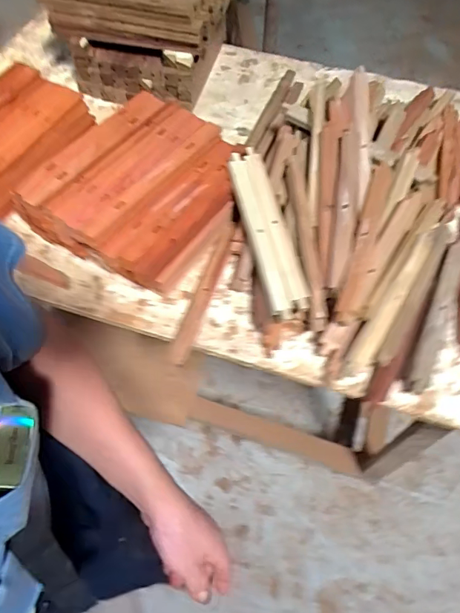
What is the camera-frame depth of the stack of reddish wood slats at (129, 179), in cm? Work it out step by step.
Opposite edges: (188, 110), (79, 256)
Actual span across the line of sight ≈ 31.5 cm
Apparent span = sqrt((188 - 79)^2 + (256 - 110)^2) = 182 px
Focal length ≈ 470 px
Distance = focal length * actual span / apparent span = 470 * 31.5 / 182 = 81.3 cm
